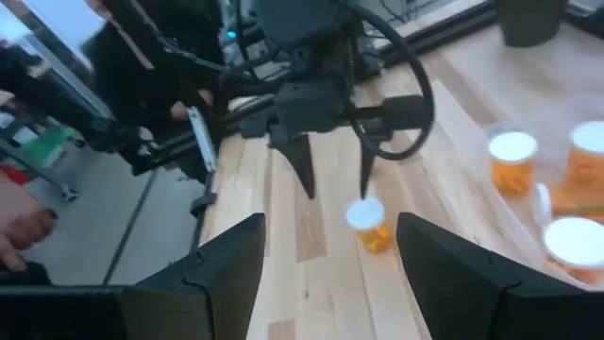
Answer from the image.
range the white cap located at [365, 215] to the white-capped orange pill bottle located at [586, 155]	0.226 meters.
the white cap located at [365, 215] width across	0.045 meters.
